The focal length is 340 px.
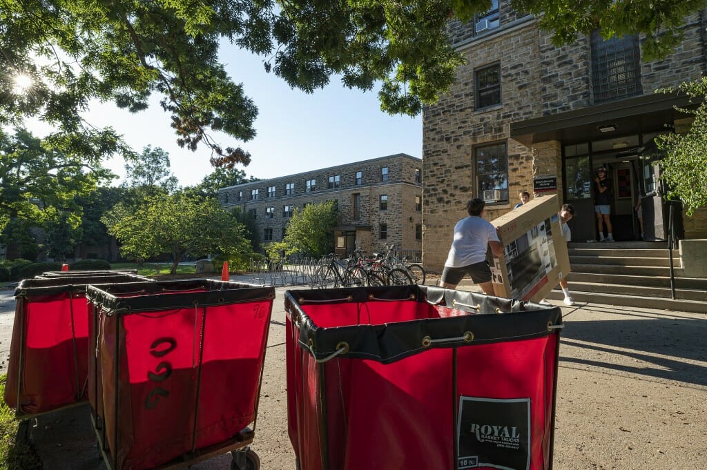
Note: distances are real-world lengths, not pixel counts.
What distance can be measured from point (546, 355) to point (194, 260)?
2171 inches

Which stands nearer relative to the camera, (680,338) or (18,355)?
(18,355)

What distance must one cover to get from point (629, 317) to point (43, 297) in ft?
25.5

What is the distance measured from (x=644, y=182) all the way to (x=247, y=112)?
33.7 feet

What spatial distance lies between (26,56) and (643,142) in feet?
47.4

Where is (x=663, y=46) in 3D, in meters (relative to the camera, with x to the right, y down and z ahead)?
(3.50, -2.13, 3.88)

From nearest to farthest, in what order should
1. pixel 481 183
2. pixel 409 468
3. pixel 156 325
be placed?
pixel 409 468
pixel 156 325
pixel 481 183

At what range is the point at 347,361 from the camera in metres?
1.07

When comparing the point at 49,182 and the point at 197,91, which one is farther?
the point at 49,182

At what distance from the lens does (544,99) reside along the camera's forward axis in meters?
11.5

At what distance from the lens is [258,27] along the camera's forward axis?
228 inches

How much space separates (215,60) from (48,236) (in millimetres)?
41828

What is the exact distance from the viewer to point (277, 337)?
514 centimetres

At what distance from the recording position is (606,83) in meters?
10.6

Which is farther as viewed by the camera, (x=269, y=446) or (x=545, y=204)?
(x=545, y=204)

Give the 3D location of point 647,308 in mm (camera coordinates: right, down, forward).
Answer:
(5663, 1408, 6602)

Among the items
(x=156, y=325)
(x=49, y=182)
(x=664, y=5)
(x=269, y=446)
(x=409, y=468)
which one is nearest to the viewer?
(x=409, y=468)

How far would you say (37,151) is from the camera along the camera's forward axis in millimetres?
23250

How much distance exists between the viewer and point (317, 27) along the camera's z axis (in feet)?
18.1

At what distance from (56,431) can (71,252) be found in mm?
50227

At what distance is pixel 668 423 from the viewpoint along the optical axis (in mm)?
2529

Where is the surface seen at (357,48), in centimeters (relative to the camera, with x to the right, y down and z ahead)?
(6, -314, 578)

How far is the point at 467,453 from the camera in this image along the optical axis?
1.13m
